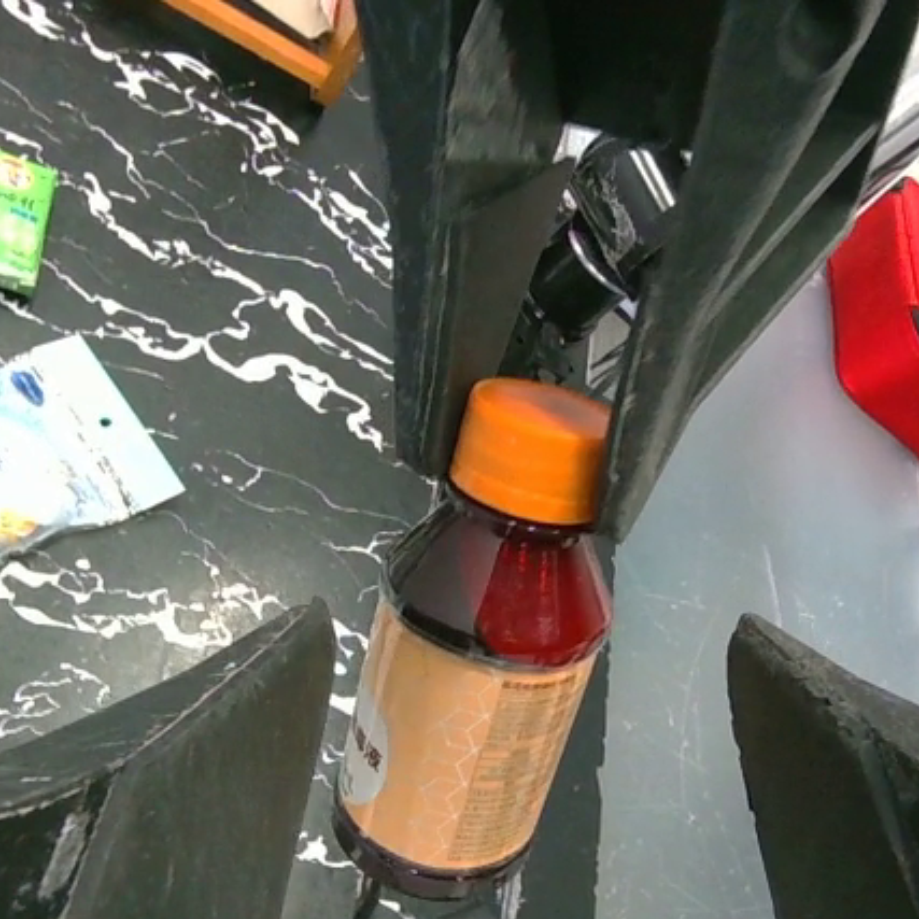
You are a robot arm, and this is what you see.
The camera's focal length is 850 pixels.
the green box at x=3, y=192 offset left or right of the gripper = 21.9 cm to the left
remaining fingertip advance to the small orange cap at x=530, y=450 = 1.5 cm
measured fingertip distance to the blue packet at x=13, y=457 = 26.2 cm
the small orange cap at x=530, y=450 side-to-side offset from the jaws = 0.1 cm to the right
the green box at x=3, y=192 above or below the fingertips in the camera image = above
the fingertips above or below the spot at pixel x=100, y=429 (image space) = below
